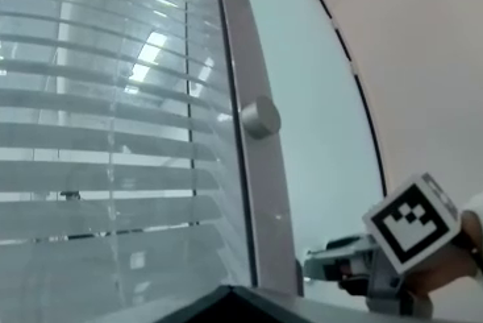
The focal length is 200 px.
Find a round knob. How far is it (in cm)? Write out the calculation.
Location: (257, 119)
Edge pixels: (253, 101), (267, 135)
Apparent span = sqrt((267 - 253)**2 + (135 - 101)**2) = 37 px
Real span ~ 2.8 cm
Distance = focal length * real span / apparent span = 200 * 2.8 / 37 = 15.1 cm
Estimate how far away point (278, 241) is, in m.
0.145
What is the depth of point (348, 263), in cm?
17.8
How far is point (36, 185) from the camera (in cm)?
9.2
